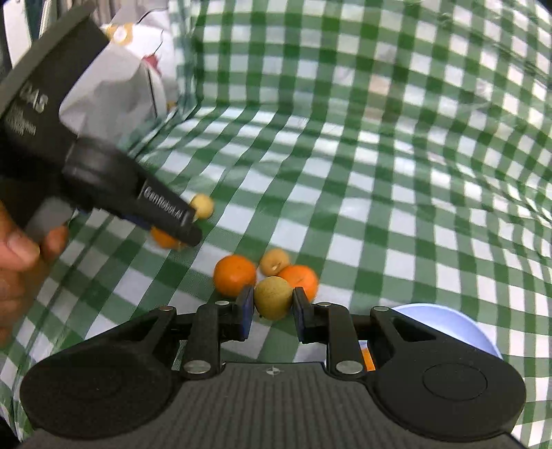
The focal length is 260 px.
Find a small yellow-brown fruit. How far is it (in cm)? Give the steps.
Location: (275, 259)
Edge pixels: (261, 271), (285, 252)
Size in the image = sqrt((285 - 261)^2 + (271 - 252)^2) = 31 px
Actual size ≈ 2.9 cm
Distance = focal length * actual size / size in the image = 260 * 2.9 / 31 = 24.3 cm
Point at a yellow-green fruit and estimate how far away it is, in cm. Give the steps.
Location: (273, 292)
Edge pixels: (273, 276), (273, 320)
Size in the image = 320 - 276 = 44 px
Actual size ≈ 2.4 cm
Distance = focal length * actual size / size in the image = 260 * 2.4 / 44 = 14.2 cm
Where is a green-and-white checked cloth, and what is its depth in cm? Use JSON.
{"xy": [378, 141], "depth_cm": 37.2}
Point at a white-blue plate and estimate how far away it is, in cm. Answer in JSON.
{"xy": [449, 322], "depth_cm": 18.1}
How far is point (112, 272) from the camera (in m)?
0.224
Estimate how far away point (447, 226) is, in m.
0.271
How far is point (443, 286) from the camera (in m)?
0.221
